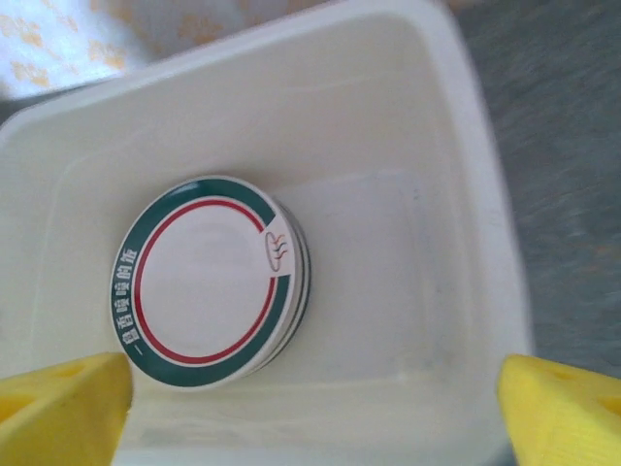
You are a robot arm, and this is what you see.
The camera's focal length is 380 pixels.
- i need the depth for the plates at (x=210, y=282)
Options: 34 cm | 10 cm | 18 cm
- 34 cm
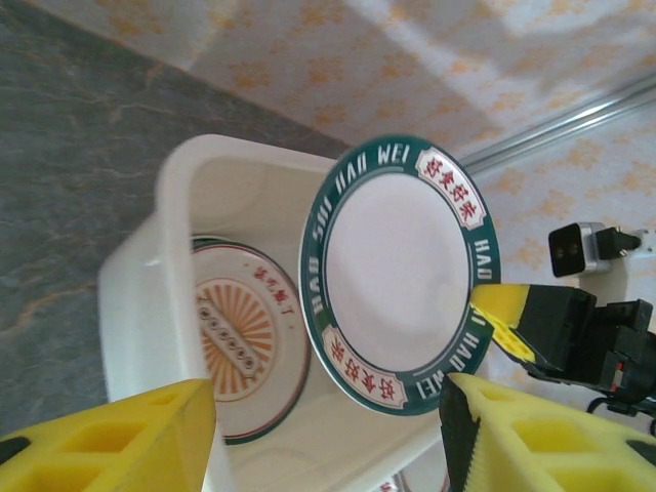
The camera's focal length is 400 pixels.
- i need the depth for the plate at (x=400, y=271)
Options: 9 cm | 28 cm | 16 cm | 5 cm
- 28 cm
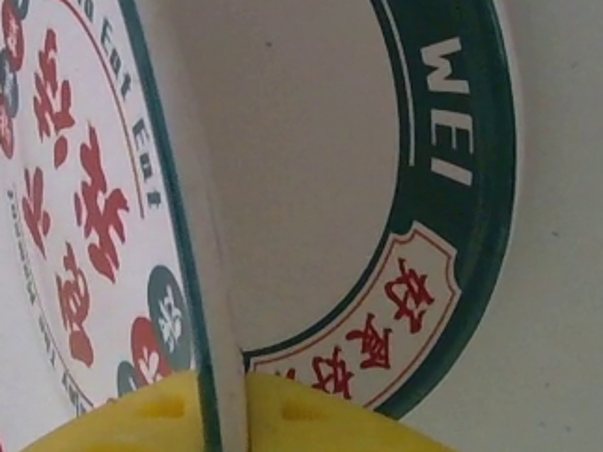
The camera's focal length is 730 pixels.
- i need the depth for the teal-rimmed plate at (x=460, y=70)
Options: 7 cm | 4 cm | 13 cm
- 13 cm
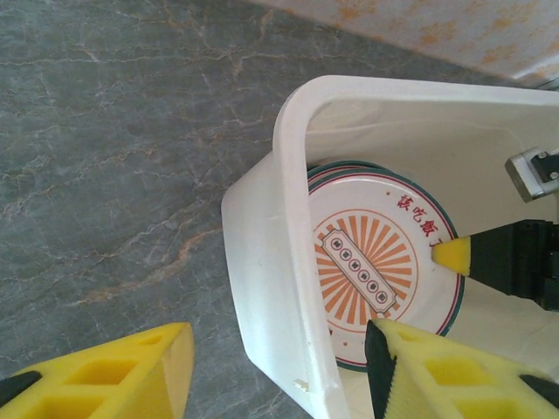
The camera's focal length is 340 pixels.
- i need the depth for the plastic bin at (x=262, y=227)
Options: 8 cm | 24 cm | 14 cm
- 24 cm
